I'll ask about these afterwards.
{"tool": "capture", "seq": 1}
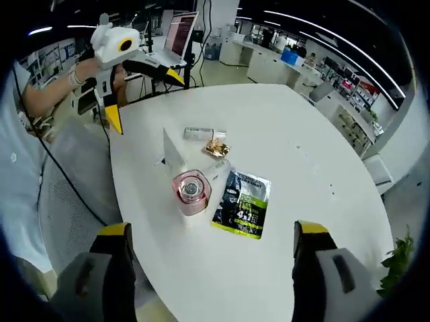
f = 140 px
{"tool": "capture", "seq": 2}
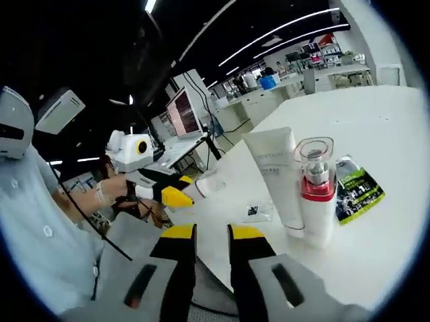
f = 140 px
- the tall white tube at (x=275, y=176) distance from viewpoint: 0.145 m
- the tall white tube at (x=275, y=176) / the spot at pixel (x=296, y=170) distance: 0.029 m
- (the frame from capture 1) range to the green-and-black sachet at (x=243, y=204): 0.305 m
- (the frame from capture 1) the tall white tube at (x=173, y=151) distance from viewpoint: 0.153 m
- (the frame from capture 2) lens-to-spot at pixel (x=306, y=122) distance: 0.486 m
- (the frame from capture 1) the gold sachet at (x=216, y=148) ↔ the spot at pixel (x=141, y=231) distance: 0.292 m
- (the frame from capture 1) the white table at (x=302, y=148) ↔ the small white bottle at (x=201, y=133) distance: 0.383 m
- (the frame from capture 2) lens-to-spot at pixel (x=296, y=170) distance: 0.120 m
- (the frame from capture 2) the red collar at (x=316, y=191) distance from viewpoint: 0.103 m
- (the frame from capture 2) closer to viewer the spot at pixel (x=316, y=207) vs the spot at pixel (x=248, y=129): the spot at pixel (x=316, y=207)
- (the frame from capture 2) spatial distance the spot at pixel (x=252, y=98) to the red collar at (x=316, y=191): 2.945 m
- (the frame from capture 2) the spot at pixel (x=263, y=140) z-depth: 0.134 m
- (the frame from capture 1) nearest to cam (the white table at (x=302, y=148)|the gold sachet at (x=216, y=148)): the gold sachet
